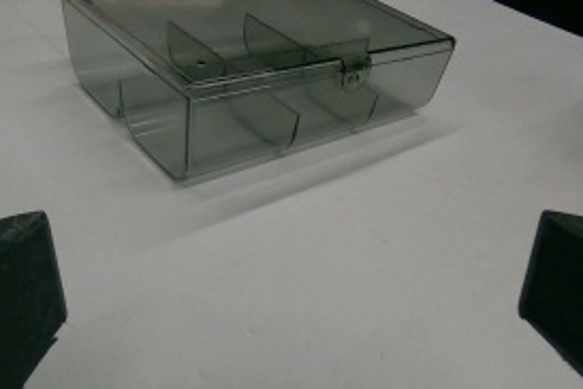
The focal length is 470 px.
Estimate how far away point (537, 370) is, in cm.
16.9
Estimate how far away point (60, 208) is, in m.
0.189
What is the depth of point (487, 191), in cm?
25.1
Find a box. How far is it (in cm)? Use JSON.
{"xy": [240, 80], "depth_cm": 19.0}
